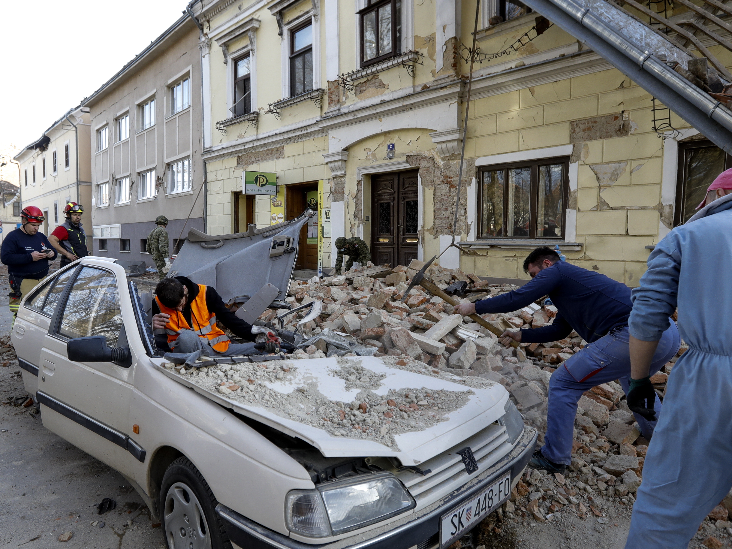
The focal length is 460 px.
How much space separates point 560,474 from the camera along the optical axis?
9.43ft

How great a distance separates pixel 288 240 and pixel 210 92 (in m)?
11.4

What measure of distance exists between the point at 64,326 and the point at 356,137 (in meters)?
7.96

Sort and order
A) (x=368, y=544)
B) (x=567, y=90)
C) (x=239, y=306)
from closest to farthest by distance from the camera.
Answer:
(x=368, y=544) → (x=239, y=306) → (x=567, y=90)

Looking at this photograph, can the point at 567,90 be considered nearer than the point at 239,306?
No

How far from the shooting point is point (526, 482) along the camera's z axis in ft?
9.21

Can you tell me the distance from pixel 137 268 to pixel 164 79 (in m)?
16.9

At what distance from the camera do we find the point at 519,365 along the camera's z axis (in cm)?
408

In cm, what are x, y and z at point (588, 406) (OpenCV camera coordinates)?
(168, 100, 344)

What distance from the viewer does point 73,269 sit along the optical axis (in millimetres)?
3309

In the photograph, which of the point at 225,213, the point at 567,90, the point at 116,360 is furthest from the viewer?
the point at 225,213

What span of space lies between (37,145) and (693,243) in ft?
135

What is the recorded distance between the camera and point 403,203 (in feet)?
31.5

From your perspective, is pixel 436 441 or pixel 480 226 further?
pixel 480 226

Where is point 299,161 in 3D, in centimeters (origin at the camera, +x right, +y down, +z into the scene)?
(-168, -287, 1158)

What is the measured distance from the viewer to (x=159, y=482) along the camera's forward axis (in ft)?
7.10

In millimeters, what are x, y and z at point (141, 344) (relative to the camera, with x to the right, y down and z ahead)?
(-1166, 363, 2363)

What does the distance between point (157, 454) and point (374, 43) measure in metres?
9.55

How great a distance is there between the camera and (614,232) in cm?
667

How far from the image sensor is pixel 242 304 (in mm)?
4469

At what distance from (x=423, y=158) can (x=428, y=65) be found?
1.70 metres

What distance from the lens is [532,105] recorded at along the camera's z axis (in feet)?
24.2

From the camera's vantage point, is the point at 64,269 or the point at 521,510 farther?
the point at 64,269
